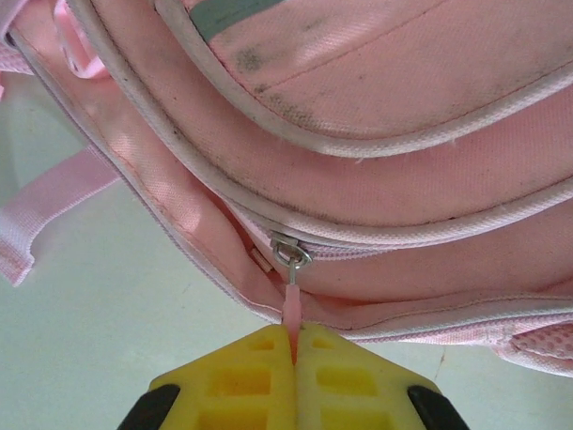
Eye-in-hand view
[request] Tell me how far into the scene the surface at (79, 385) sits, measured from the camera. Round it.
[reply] About 20 cm from the camera.
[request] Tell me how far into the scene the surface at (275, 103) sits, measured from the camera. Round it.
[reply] About 10 cm from the camera.
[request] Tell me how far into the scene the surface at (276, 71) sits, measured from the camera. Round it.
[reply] About 10 cm from the camera.
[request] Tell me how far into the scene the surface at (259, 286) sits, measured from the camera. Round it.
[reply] About 13 cm from the camera.
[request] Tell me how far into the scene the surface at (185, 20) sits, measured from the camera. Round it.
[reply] About 10 cm from the camera.
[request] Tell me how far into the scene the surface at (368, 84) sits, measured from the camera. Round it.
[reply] About 10 cm from the camera.
